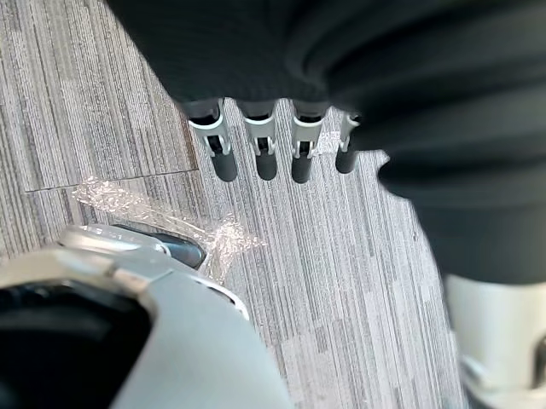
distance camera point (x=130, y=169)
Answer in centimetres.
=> 48.8cm
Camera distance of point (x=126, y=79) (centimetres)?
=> 47.9cm
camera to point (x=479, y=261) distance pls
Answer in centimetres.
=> 6.5cm
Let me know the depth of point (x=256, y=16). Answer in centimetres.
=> 5.6cm
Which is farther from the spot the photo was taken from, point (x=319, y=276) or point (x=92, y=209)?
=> Point (x=319, y=276)
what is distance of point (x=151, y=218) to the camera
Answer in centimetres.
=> 50.5cm
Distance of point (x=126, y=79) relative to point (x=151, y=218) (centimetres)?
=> 26.2cm
